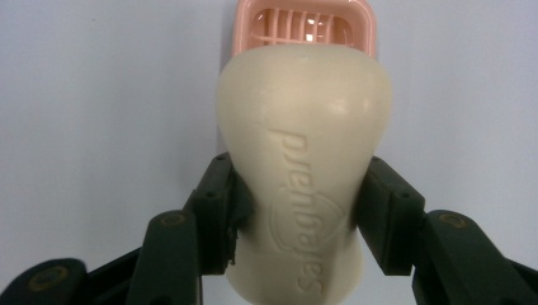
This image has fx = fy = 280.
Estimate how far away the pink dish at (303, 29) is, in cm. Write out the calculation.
True size ~ 8.5 cm
Edge pixels: (234, 26), (375, 29)
Size in pixels = sqrt((375 - 234)**2 + (29 - 26)**2) = 141 px
Depth = focal length * true size / size in pixels = 280 * 8.5 / 141 = 16.9 cm
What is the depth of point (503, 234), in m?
0.226
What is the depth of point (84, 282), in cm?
5.5
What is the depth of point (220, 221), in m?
0.072
